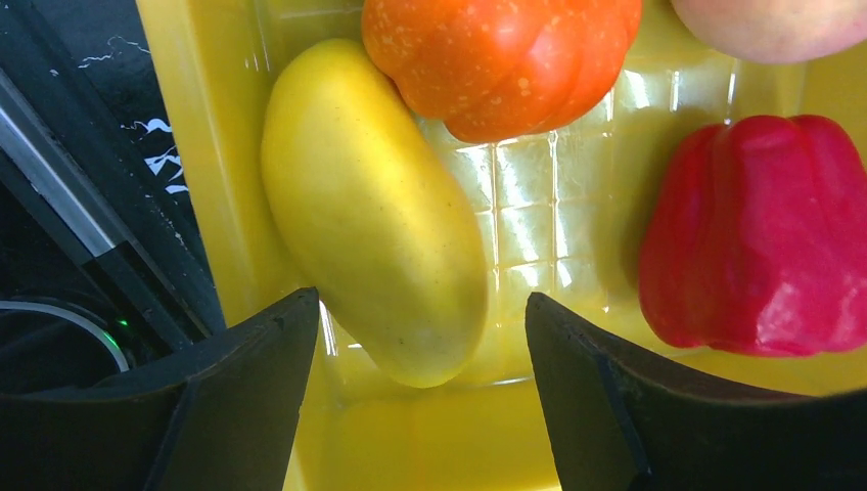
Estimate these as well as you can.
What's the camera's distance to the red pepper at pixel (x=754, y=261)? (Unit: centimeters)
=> approx. 15 cm
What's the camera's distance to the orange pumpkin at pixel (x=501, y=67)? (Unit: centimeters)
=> approx. 12 cm
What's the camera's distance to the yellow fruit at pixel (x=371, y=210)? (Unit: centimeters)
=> approx. 13 cm
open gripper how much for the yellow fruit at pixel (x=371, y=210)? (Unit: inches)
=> approx. 2 in
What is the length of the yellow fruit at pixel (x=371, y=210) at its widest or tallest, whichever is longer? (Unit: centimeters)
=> approx. 11 cm
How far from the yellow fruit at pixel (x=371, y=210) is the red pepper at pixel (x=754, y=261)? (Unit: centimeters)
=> approx. 13 cm
